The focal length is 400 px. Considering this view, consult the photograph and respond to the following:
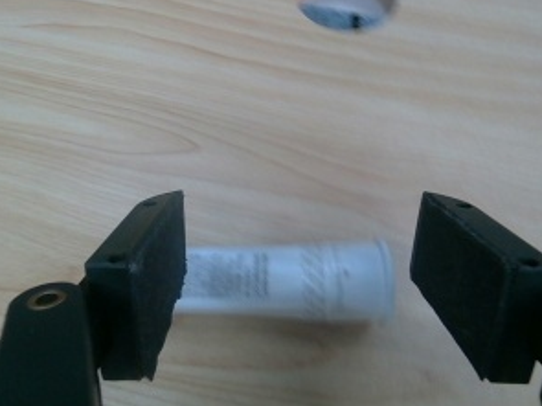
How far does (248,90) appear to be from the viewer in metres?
0.174

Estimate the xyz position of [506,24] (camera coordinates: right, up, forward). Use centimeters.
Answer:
(11.0, 8.3, 18.8)

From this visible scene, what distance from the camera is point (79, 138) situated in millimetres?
165

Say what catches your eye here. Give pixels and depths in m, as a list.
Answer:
- white tube [289,280]: 0.128 m

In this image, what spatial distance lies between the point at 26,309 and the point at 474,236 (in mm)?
81

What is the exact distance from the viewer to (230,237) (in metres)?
0.146

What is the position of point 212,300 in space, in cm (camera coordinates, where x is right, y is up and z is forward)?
(-1.9, -3.1, 12.6)

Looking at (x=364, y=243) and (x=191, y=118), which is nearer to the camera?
(x=364, y=243)

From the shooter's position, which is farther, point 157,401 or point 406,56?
point 406,56

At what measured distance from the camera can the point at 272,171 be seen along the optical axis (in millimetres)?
157

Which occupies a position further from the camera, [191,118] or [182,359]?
[191,118]

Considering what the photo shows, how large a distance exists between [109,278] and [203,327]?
0.230 feet

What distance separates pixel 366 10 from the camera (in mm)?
194

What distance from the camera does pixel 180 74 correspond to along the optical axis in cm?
17.8

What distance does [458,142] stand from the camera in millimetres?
162

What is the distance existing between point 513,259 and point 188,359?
0.100 m

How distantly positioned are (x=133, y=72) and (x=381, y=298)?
142 millimetres

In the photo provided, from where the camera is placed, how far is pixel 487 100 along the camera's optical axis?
0.171m
